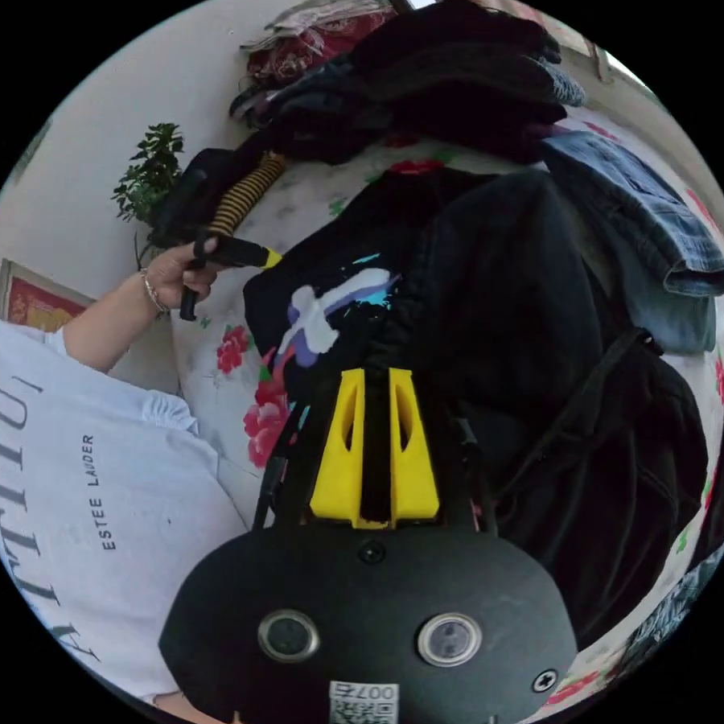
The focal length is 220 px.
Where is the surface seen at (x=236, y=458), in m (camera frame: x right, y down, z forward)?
(-0.192, 0.145, 0.293)

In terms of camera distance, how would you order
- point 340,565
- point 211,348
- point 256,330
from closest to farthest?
point 340,565 < point 256,330 < point 211,348

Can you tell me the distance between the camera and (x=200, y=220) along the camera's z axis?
0.43 metres

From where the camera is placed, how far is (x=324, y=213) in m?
0.39

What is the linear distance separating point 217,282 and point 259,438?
0.39 meters

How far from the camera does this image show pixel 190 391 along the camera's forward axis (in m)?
0.38

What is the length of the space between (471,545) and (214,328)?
1.659 ft

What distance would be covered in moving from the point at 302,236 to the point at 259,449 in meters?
0.38

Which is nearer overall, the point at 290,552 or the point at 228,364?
the point at 290,552

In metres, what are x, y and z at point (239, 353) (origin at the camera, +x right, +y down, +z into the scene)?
(-0.210, -0.017, 0.353)

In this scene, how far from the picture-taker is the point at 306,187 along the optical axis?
0.45 metres

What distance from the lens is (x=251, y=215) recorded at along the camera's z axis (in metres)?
0.50

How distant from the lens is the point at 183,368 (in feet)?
1.37

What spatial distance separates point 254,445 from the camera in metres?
0.29

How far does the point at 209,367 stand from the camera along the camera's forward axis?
37.7cm

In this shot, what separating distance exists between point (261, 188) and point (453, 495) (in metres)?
0.75

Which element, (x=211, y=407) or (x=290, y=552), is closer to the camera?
(x=290, y=552)

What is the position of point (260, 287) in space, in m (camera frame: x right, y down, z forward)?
(-0.141, -0.105, 0.287)

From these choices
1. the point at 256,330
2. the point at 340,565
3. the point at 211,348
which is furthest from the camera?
the point at 211,348

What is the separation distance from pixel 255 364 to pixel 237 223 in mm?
441

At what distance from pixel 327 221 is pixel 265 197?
0.32 metres

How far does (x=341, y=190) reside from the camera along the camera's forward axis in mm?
393
